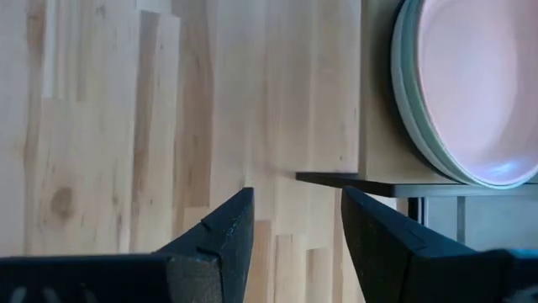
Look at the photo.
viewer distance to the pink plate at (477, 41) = 24.2 cm
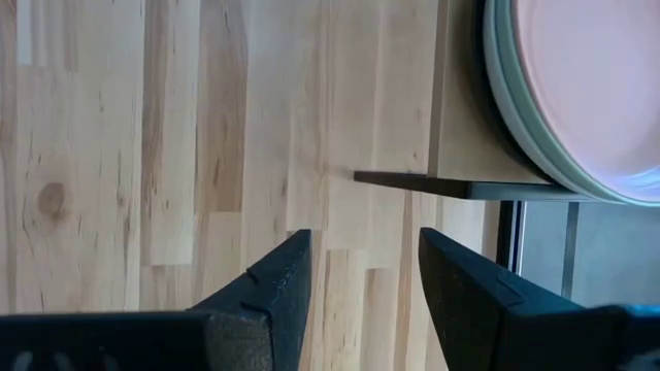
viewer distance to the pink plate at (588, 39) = 20.8 cm
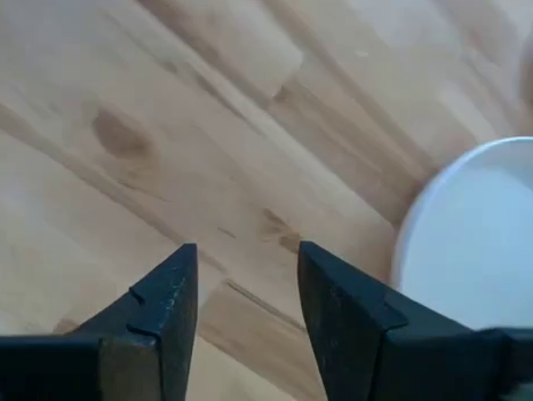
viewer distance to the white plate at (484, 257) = 26.8 cm
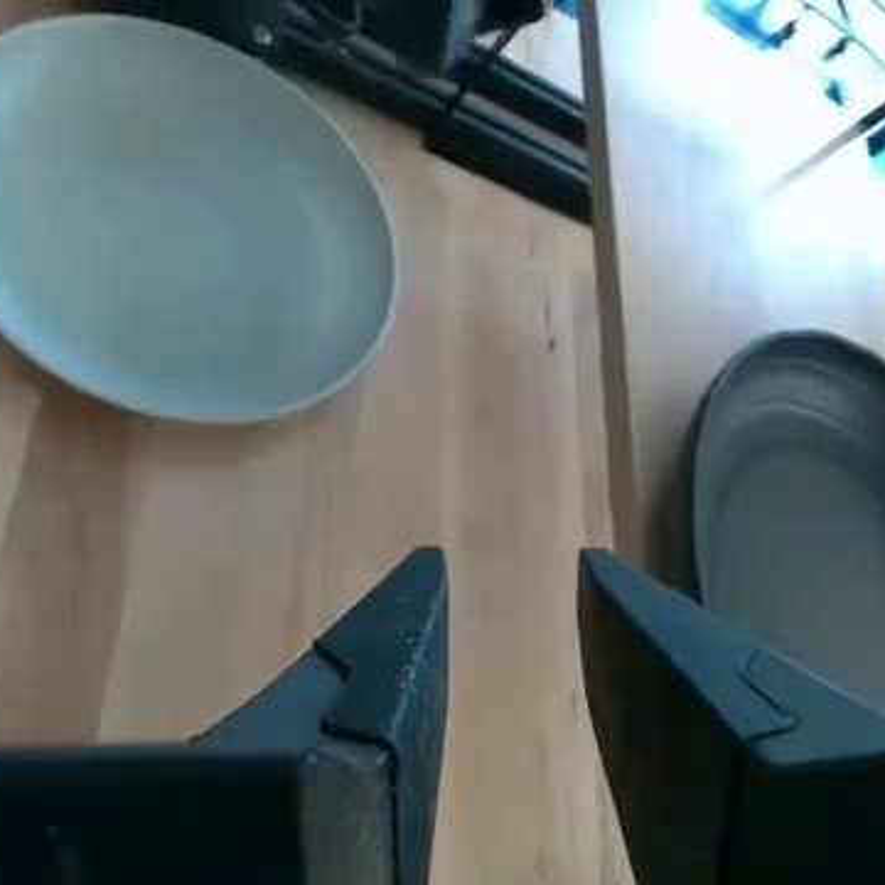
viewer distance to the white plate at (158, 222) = 35.7 cm
